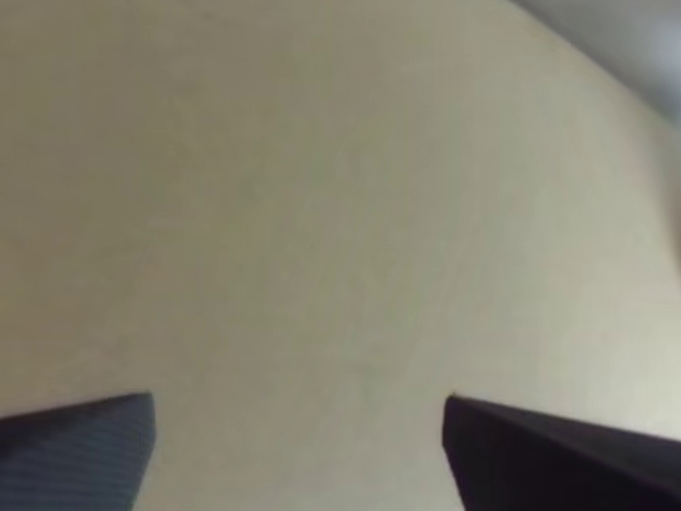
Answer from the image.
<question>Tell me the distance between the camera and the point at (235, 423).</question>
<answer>10.9 inches</answer>
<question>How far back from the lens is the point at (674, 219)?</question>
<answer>23.3 inches</answer>
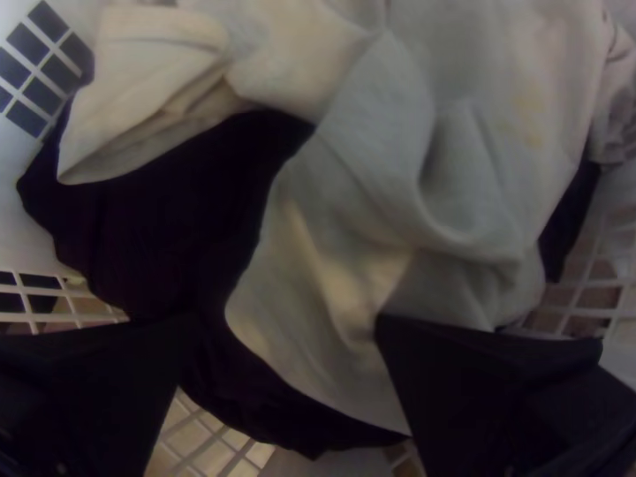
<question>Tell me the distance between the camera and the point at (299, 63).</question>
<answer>5.3 inches</answer>
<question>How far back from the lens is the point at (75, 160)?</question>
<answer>5.0 inches</answer>
